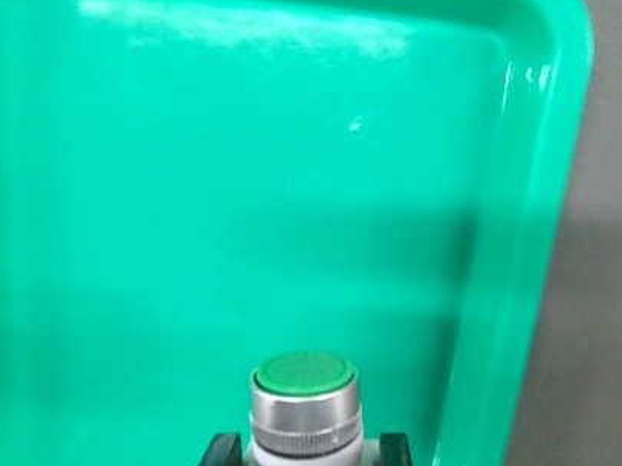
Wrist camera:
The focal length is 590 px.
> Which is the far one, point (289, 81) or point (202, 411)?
point (202, 411)
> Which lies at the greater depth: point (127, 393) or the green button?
point (127, 393)
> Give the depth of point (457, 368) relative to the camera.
26.4 cm
